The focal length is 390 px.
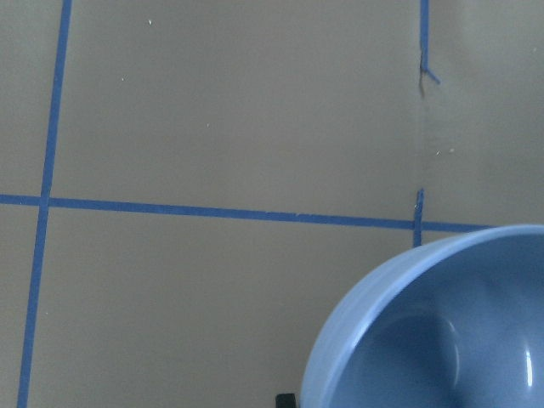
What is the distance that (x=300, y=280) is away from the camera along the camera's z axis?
0.425 metres

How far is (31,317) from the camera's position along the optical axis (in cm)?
40.9

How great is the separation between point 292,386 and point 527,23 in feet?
1.616

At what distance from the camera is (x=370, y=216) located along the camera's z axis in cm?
43.4

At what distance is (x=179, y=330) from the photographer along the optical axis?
0.415 metres

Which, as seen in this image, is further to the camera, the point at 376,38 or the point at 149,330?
the point at 376,38

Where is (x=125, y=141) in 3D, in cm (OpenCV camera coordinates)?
(-16.0, -7.0, 43.0)

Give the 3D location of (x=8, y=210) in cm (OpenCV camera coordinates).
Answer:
(-28.1, 0.5, 41.8)

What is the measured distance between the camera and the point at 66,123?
1.406 ft

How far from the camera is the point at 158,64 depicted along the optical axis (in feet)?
1.437

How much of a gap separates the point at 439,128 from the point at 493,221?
12.0 cm

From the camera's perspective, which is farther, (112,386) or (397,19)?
(397,19)

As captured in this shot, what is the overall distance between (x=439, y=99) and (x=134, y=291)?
39.8 cm

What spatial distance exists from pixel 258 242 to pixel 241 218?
0.032 metres

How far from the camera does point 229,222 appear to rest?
1.400 ft

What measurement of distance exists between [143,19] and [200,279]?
29.5 centimetres

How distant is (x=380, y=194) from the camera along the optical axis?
1.433 feet

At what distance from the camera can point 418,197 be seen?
1.438ft

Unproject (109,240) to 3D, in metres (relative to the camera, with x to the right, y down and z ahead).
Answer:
(-0.173, 0.038, 0.420)

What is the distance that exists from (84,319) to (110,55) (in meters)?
0.287
